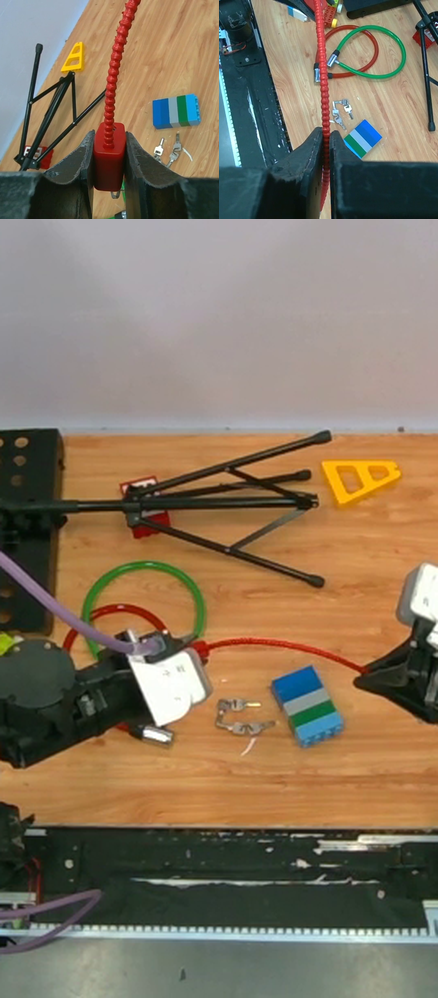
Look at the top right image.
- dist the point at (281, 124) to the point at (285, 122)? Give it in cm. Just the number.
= 1.0
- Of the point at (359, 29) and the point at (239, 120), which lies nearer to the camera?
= point at (239, 120)
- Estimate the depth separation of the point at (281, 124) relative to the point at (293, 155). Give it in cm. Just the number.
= 42.8
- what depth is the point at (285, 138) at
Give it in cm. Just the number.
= 50.4
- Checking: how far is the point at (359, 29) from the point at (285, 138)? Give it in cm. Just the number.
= 39.7
